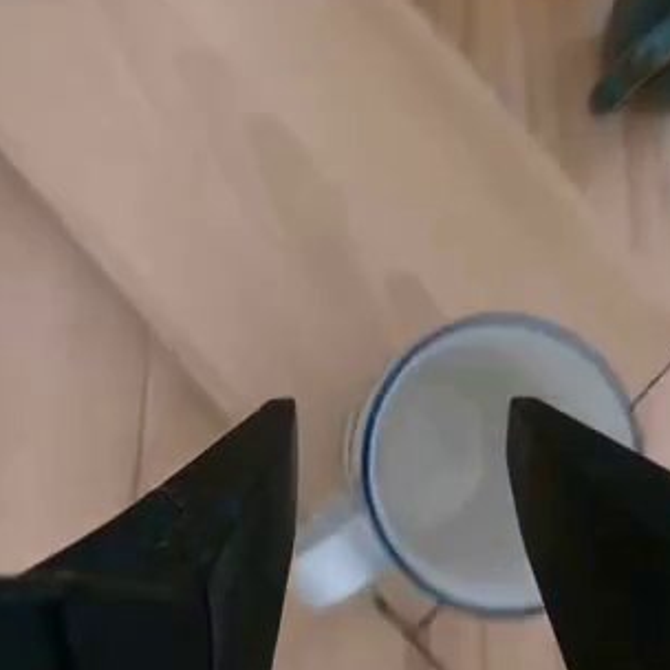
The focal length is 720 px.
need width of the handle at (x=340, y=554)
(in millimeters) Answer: About 29 mm
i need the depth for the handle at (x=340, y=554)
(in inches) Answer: About 8.2 in
